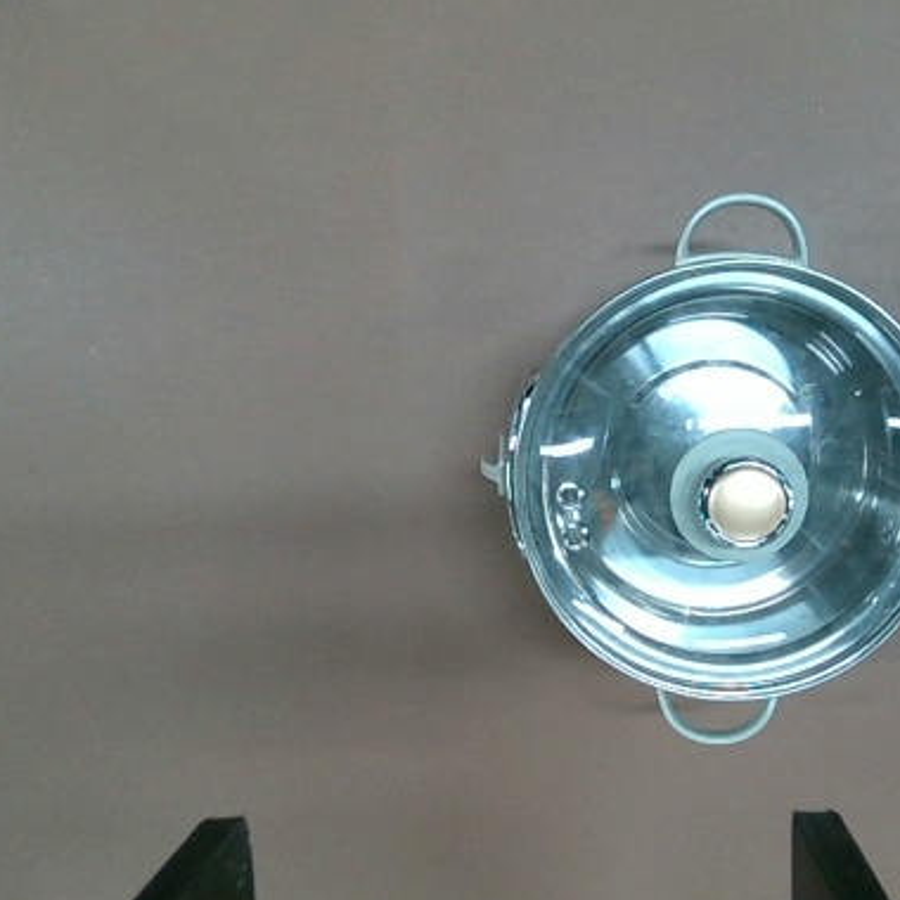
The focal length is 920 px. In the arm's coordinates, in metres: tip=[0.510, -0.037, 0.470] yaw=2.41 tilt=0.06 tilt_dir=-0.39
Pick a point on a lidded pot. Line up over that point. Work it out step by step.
Lidded pot: pixel (733, 505)
Where the gripper would land: (595, 508)
Gap right in the image ≈ 0.070 m
Gap up in the image ≈ 0.015 m
Image right, in the arm's axes = (cos(yaw), sin(yaw)) = (cos(2.41), sin(2.41)) = (-0.744, 0.668)
Image up, in the arm's axes = (-sin(yaw), cos(yaw)) = (-0.668, -0.744)
Move = gap right · image right + gap up · image up = 0.070 · (-0.744, 0.668) + 0.015 · (-0.668, -0.744) = (-0.062, 0.036) m
Target = tip + move = (0.510, -0.037) + (-0.062, 0.036) = (0.448, -0.001) m
Length of the move = √((-0.062)² + 0.036²) = 0.072 m
Lined up before the move (within 0.02 m)? 0.072 ≥ 0.02, so no
